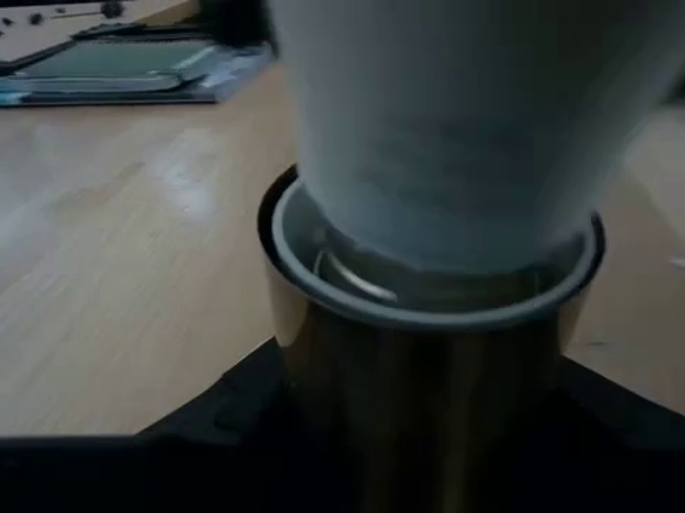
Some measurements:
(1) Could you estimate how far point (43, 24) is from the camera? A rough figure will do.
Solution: 70 cm
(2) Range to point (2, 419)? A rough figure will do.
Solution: 13 cm
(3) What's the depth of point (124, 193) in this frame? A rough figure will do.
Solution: 24 cm
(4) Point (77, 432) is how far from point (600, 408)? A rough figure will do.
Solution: 13 cm
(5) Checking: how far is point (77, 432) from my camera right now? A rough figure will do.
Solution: 13 cm
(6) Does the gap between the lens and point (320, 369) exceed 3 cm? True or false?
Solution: true
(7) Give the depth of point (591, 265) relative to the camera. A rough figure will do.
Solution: 6 cm
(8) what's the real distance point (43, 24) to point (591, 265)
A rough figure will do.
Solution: 88 cm
